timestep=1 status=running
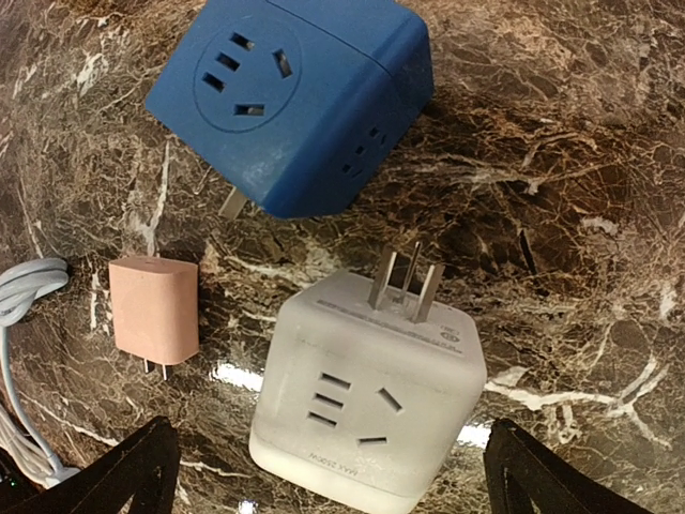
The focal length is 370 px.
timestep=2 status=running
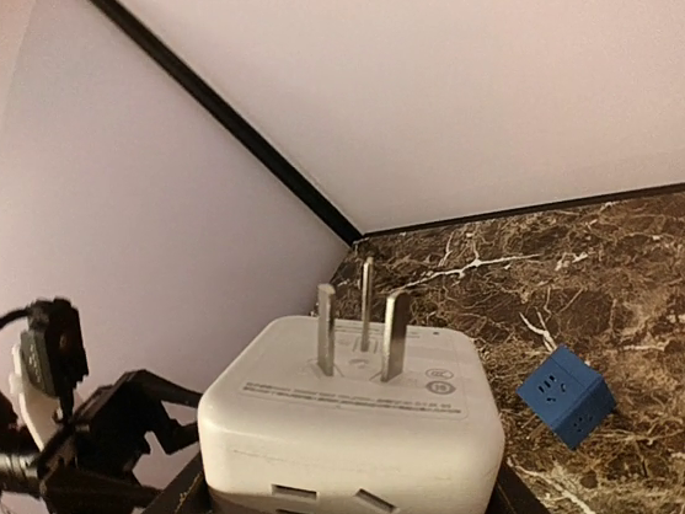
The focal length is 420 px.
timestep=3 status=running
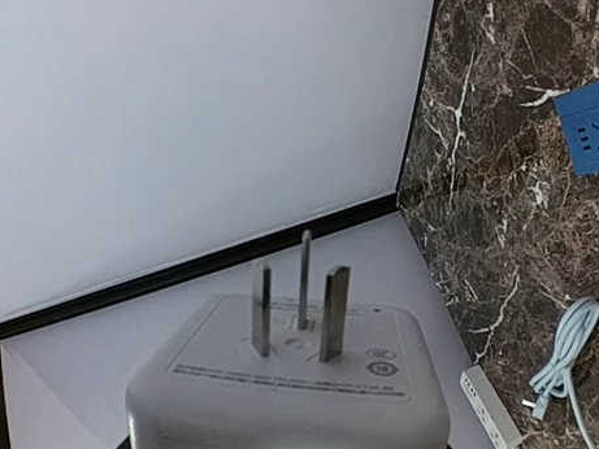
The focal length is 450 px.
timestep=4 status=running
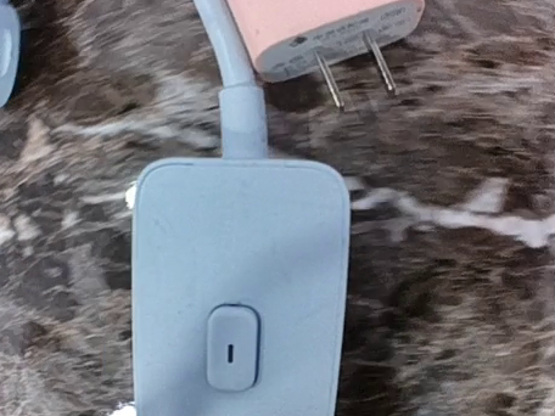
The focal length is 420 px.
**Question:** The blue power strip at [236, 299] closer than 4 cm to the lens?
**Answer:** No.

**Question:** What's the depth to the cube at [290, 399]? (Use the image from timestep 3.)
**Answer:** Around 6.8 cm.

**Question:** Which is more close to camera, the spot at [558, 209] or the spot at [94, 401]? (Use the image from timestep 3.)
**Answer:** It looks like the spot at [558, 209] is nearer.

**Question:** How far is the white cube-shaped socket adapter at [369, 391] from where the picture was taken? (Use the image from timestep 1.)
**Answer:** The depth is 8.4 cm.

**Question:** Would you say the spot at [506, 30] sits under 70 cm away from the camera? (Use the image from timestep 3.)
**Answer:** Yes.

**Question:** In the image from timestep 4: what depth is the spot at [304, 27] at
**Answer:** Roughly 8.2 cm from the viewpoint.

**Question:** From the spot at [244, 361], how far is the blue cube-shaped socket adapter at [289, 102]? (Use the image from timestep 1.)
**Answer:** Looks like 12.2 cm.

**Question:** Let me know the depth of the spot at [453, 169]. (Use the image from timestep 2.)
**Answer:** 62.1 cm from the camera.

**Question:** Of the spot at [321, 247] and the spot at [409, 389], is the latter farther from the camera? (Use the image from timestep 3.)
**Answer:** No.

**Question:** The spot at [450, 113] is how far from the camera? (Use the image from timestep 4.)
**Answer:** It's roughly 10.2 cm from the lens.

